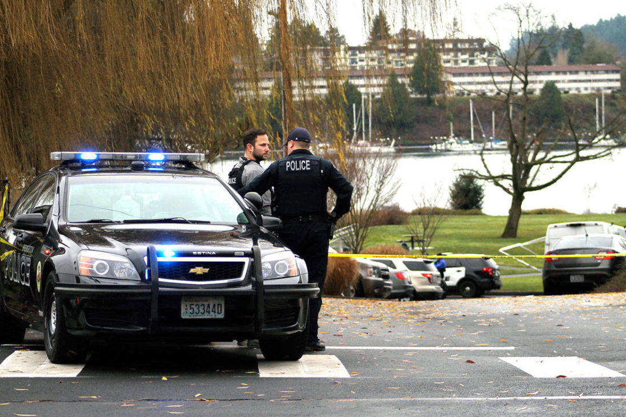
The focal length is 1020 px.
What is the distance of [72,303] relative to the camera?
276 inches

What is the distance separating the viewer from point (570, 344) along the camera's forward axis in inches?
379

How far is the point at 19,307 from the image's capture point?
8.30 meters

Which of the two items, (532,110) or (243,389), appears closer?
(243,389)

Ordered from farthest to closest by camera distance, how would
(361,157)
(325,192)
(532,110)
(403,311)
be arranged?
(532,110) → (361,157) → (403,311) → (325,192)

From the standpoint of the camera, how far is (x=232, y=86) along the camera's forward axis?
13.0m

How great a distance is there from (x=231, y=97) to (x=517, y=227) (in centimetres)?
5147

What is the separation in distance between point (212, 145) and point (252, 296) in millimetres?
12996

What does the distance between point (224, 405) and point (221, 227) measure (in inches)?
87.1

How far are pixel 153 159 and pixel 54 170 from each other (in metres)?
0.85

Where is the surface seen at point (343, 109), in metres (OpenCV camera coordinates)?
(0.40, -1.32, 13.58)

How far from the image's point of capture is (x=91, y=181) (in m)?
8.31

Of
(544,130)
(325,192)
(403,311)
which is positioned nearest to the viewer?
(325,192)

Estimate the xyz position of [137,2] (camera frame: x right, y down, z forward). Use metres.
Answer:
(-1.93, -2.27, 11.23)

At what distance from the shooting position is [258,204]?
843 cm

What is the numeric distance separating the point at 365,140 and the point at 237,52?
3482 centimetres

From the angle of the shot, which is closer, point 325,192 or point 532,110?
point 325,192

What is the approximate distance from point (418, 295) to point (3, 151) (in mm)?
21170

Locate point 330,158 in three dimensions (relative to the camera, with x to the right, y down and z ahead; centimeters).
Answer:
(60, -166, 3431)

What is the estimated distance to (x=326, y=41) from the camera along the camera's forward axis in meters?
12.8

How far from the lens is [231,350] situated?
8726mm

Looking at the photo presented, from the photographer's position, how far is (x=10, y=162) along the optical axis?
12.2m

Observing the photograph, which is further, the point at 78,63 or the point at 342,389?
the point at 78,63
